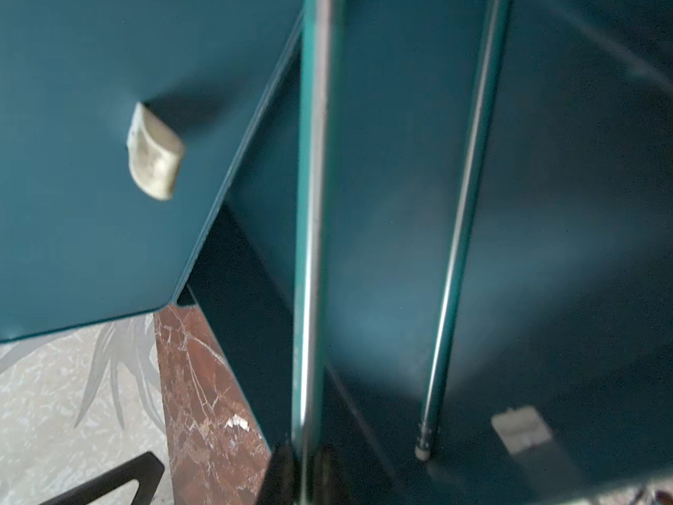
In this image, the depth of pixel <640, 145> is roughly 12.0 cm.
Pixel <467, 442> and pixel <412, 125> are 13.1 cm apart.
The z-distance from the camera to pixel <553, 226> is 13.6 cm.
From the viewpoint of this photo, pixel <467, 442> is 15.7 cm away.
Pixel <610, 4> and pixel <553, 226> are 6.3 cm apart.
